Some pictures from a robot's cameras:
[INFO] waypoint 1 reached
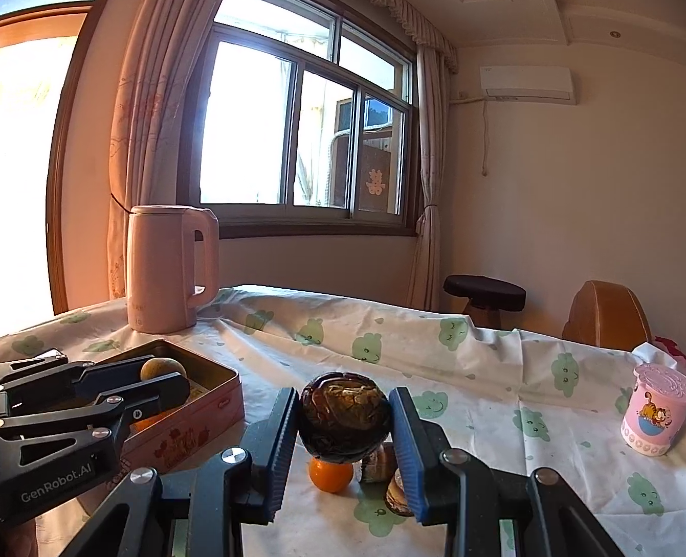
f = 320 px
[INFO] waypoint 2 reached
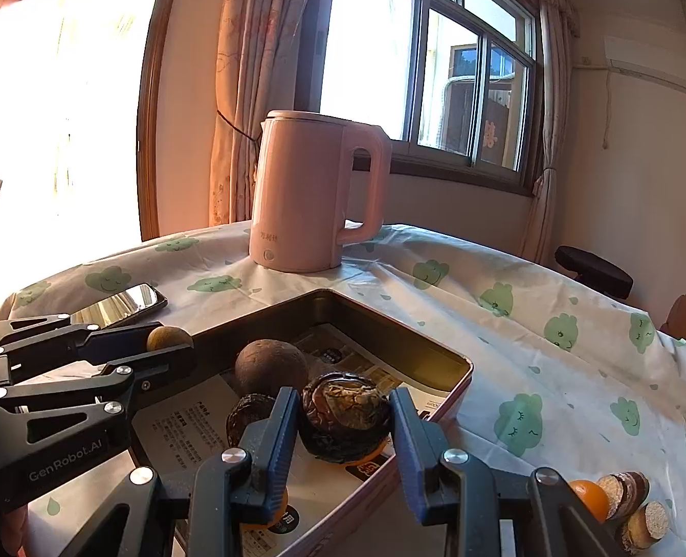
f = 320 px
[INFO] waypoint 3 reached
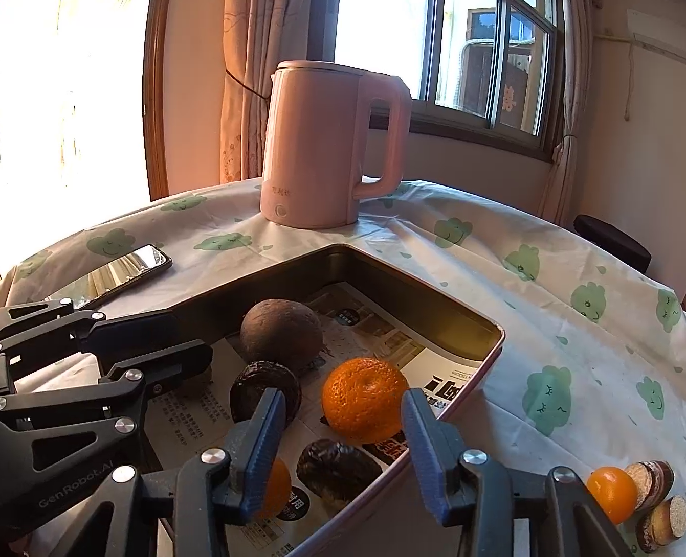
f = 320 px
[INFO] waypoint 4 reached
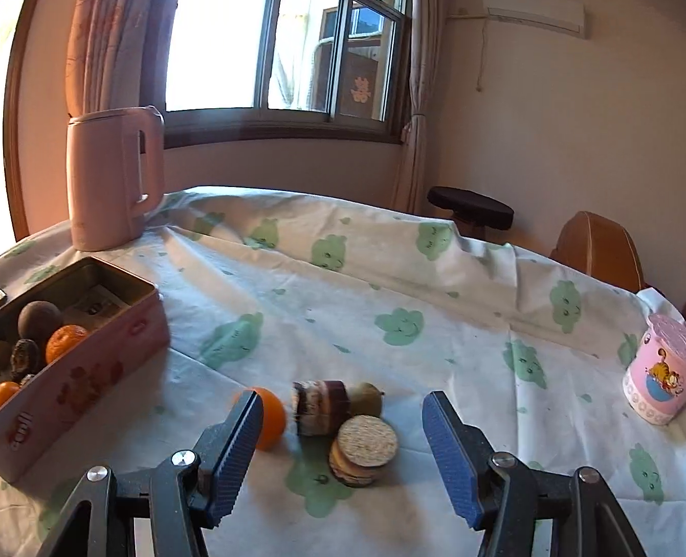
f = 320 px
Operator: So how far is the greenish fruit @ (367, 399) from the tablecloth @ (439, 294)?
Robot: 18.5 centimetres
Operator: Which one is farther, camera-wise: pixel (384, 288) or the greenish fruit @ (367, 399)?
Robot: pixel (384, 288)
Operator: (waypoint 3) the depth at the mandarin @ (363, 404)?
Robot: 13.7 centimetres
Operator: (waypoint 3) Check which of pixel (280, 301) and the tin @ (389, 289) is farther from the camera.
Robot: the tin @ (389, 289)
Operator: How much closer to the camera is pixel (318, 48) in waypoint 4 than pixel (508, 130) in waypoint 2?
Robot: 33.7 centimetres
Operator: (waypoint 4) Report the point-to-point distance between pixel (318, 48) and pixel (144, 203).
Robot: 164.5 centimetres
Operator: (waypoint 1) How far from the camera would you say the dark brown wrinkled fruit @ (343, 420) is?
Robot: 10.1 centimetres
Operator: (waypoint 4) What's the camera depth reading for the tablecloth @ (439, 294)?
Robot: 32.7 centimetres
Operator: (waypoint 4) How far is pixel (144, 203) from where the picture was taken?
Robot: 39.4 centimetres
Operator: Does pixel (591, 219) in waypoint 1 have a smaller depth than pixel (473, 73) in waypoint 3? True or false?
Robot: false
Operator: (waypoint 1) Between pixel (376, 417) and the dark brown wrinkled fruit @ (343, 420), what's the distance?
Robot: 1.2 centimetres
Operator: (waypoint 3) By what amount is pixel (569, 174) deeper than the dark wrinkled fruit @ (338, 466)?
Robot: 159.8 centimetres
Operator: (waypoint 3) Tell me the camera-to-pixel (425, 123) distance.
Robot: 125.2 centimetres
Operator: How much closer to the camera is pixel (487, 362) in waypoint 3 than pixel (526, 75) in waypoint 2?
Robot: 147.7 centimetres
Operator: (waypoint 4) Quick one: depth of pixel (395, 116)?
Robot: 208.7 centimetres
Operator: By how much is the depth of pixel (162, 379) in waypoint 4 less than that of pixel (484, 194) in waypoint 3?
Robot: 143.7 centimetres
